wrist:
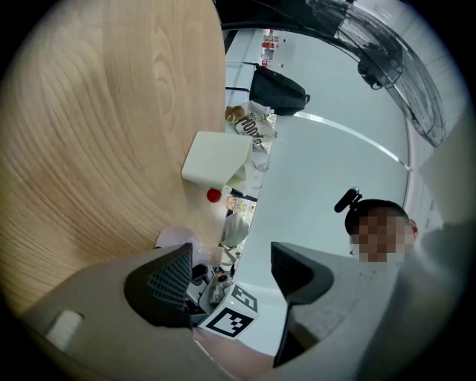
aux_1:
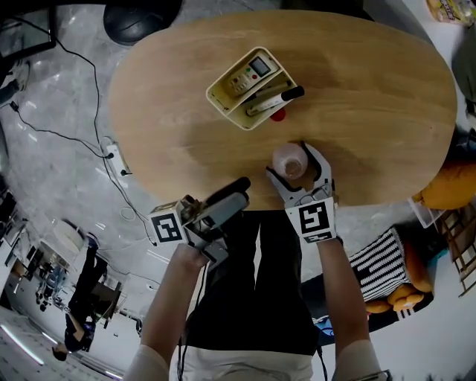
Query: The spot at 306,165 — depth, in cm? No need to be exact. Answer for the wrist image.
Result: about 86cm
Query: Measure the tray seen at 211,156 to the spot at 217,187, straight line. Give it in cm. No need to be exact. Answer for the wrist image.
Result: about 5cm
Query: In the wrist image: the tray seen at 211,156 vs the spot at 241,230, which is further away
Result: the spot at 241,230
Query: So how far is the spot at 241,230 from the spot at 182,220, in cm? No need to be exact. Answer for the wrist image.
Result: about 72cm
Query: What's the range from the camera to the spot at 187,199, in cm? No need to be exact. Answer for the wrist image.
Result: about 22cm
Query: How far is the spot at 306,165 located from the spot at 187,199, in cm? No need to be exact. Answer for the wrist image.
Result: about 98cm
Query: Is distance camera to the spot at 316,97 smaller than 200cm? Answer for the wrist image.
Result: yes
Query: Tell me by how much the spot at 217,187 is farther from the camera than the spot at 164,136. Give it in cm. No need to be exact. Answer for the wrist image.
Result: about 5cm
